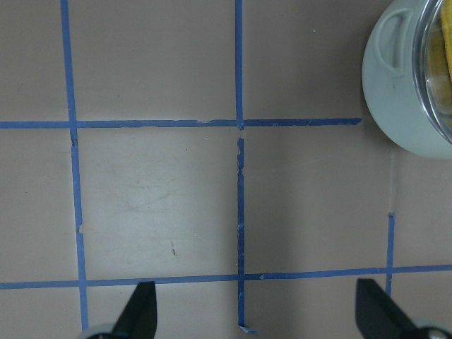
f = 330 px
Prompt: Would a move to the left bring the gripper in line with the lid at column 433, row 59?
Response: nope

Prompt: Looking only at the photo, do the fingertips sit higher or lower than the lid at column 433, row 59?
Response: lower

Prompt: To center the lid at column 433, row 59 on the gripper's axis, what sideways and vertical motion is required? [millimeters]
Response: 263 millimeters to the right; 176 millimeters up

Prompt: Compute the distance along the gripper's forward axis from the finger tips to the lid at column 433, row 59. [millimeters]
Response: 294 millimeters

